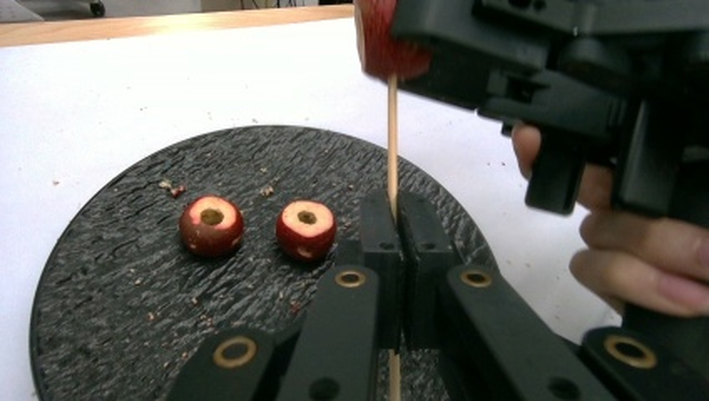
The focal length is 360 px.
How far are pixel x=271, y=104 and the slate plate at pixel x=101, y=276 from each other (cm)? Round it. 19 cm.
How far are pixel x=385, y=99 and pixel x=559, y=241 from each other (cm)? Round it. 19 cm.
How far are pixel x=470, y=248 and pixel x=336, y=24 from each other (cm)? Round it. 37 cm.
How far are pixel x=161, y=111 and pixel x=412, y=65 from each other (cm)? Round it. 24 cm.
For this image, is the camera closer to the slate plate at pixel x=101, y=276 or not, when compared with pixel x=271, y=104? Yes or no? Yes.
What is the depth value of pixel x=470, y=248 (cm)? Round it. 20 cm.
